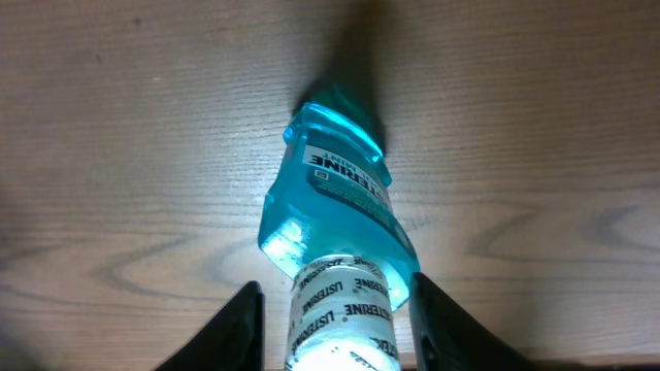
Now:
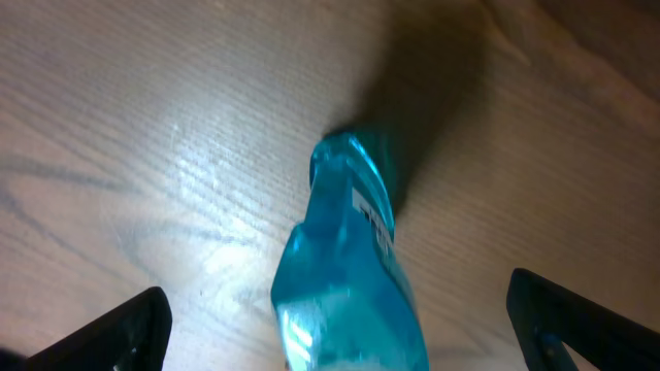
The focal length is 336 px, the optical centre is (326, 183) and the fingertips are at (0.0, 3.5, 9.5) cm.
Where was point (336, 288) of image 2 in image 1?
[289, 215]
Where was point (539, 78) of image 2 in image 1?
out of view
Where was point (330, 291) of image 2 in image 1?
[287, 219]
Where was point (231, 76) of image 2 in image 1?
[198, 121]
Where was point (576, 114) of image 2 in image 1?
out of view
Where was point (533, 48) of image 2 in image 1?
out of view
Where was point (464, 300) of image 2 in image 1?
[485, 179]
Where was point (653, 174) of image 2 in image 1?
out of view
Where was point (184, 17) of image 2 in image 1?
[140, 102]
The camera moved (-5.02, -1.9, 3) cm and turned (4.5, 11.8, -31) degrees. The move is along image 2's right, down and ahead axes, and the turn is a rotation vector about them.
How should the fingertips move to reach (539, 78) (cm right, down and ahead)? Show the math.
Same point in image 1: out of view, so can't triangulate
Depth by eye: about 18.2 cm
Right of the camera: about 11.7 cm
Down from the camera: about -5.8 cm
Offset = (right, down, depth) - fingertips = (11.7, -5.8, 18.2) - (0.0, 3.5, 9.5) = (11.7, -9.3, 8.7) cm
Would the fingertips close on that exact spot? no
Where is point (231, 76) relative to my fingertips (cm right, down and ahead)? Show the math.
Same point in image 1: (198, 121)
Lens distortion: small
Corrected for the turn = (198, 121) rotated by (-4.5, -11.8, 31) degrees = (167, 62)
Parallax in x = 167 - 231 = -64 px
Pixels from centre = 167 - 326 = -159 px
Depth = (focal length * move right - pixels from centre * move ahead) / parallax = (336 * (-5.02) - (-159) * 3) / (-64) = (-1686.72 - (-477)) / (-64) = -1209.72 / (-64) = 18.9 cm
Right of the camera = (x - centre x) * depth / focal length = (231 - 326) * 18.9 / 336 = -5.3 cm
Down from the camera = (y - centre y) * depth / focal length = (76 - 183) * 18.9 / 336 = -6.0 cm
Offset = (right, down, depth) - fingertips = (-5.3, -6.0, 18.9) - (0.0, 3.5, 9.5) = (-5.3, -9.5, 9.4) cm
Would the fingertips close on that exact spot? no
